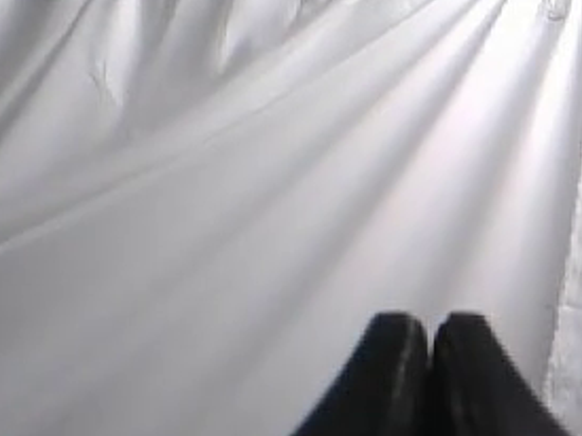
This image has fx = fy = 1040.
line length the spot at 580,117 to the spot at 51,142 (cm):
66.2
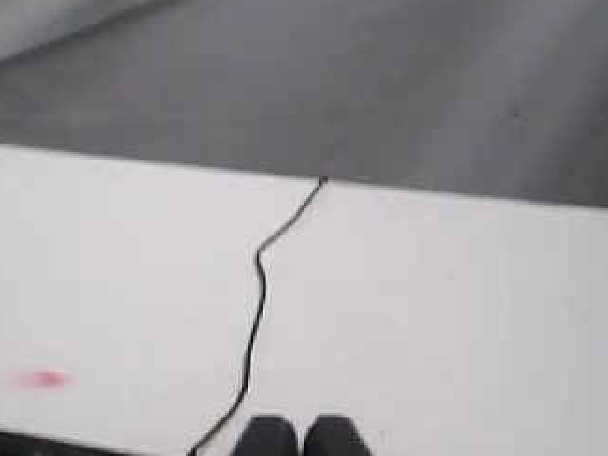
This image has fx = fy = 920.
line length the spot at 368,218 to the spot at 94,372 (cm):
25.1
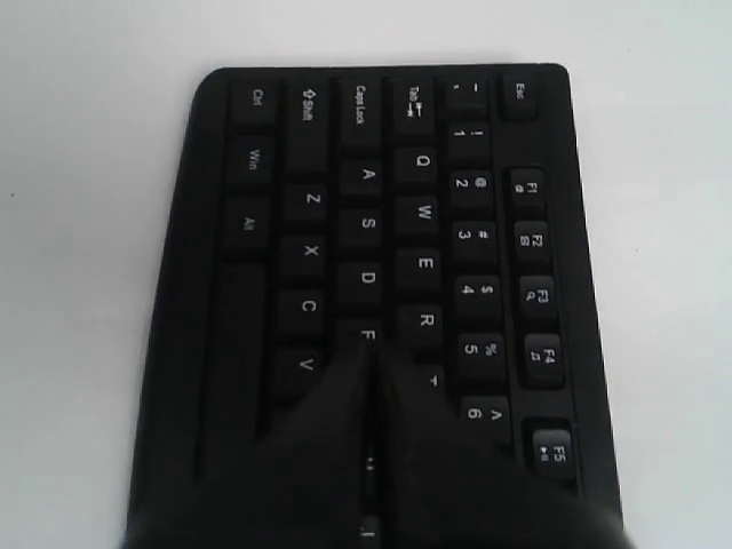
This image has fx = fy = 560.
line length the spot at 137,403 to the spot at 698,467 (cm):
18.5
